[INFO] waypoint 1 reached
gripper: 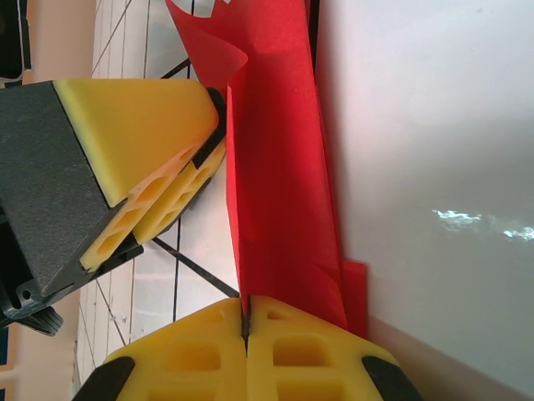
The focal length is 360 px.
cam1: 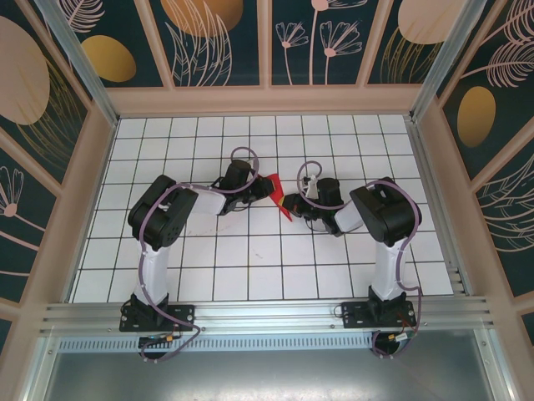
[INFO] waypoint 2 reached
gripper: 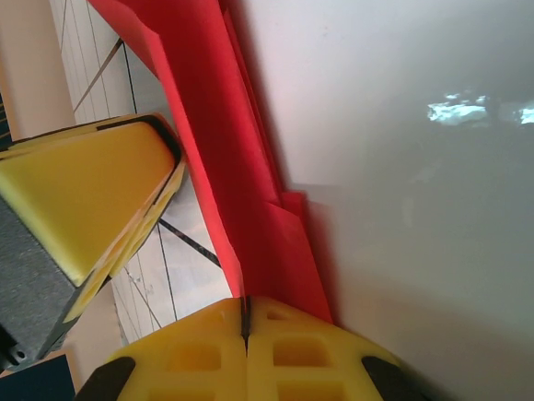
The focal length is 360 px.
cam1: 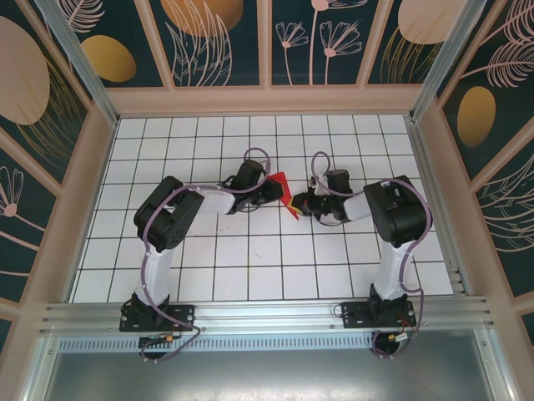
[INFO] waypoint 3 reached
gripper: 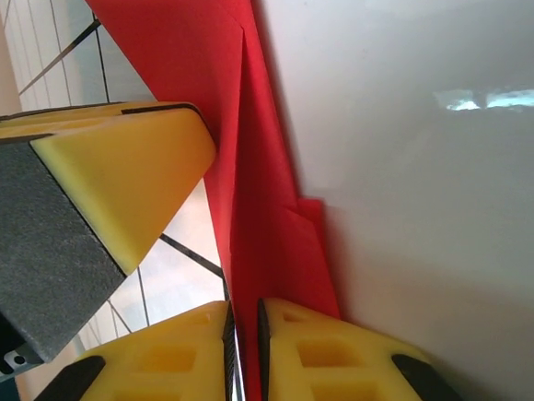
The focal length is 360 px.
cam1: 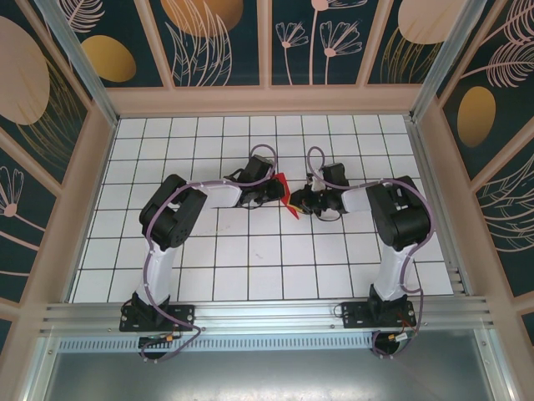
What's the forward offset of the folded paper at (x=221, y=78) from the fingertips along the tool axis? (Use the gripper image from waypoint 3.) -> Approximately 2.5 centimeters
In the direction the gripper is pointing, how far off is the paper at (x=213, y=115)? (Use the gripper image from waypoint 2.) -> Approximately 2.1 centimeters
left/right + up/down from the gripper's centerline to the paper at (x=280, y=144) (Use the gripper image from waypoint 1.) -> 0.9 centimeters right and 3.6 centimeters up
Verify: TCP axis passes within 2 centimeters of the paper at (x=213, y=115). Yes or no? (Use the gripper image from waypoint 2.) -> No
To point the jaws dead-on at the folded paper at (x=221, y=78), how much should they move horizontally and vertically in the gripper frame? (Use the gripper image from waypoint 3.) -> 0.7 centimeters left and 5.5 centimeters up
